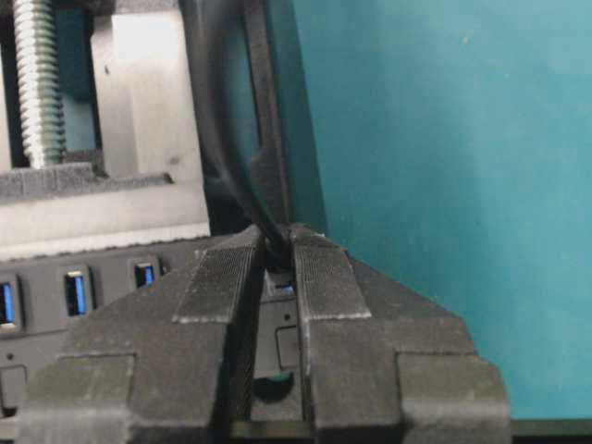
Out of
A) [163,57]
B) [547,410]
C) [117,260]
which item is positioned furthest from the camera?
[547,410]

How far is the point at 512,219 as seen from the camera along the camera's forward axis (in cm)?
25.2

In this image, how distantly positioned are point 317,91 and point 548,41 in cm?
10.4

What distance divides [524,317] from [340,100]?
118 millimetres

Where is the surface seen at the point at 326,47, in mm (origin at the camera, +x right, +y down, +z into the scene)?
(15, -77, 253)

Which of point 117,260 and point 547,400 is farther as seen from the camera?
point 547,400

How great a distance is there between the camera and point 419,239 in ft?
0.813

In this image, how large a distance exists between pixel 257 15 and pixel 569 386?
0.651 feet

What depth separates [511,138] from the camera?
25.5 cm

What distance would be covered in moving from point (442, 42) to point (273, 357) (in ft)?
0.513

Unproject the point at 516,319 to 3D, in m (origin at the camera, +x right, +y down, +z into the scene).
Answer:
(0.093, 0.037, 0.248)

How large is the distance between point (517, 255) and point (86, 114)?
0.609 feet

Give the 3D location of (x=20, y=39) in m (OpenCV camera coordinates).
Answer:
(-0.090, -0.063, 0.200)

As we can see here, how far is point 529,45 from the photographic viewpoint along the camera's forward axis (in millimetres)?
260

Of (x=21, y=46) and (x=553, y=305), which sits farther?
(x=553, y=305)

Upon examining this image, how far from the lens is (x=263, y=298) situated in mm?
191

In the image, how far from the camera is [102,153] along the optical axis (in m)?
0.213

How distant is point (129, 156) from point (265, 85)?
6.3 cm

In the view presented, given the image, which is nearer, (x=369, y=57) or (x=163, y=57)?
(x=163, y=57)

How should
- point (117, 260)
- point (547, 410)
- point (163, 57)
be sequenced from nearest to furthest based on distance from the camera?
1. point (117, 260)
2. point (163, 57)
3. point (547, 410)

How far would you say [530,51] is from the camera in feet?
0.851

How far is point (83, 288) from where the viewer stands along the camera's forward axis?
180 mm

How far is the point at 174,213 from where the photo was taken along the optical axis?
0.610 ft
